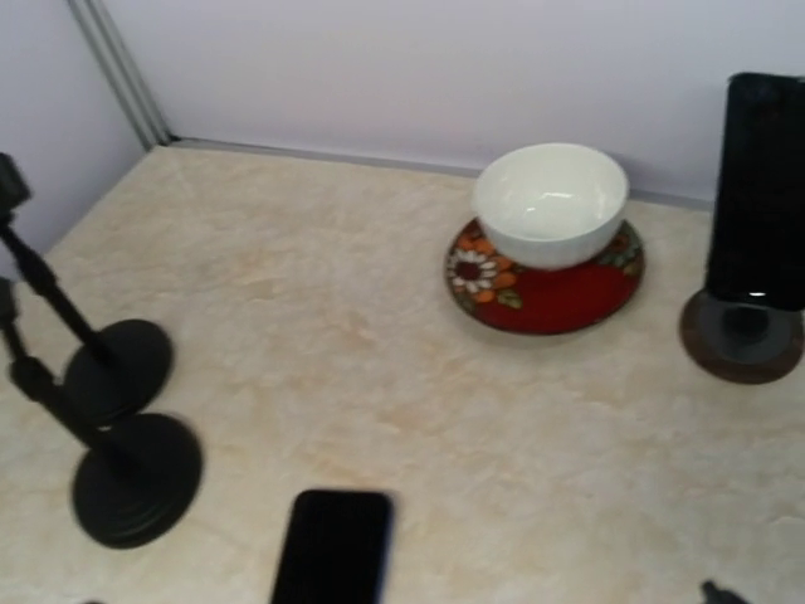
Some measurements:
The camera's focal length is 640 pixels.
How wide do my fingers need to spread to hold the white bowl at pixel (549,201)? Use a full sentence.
The span of the white bowl at pixel (549,201) from edge to edge is 11.3 cm.

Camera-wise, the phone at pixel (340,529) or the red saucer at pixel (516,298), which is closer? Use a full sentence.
Comparing how far the phone at pixel (340,529) and the red saucer at pixel (516,298) are from the camera, the nearer is the phone.

